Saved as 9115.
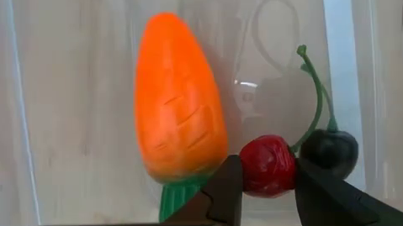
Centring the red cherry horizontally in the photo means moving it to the left.
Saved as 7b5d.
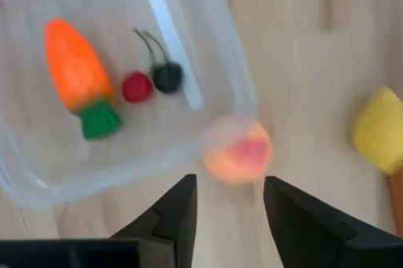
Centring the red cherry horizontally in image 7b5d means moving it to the right.
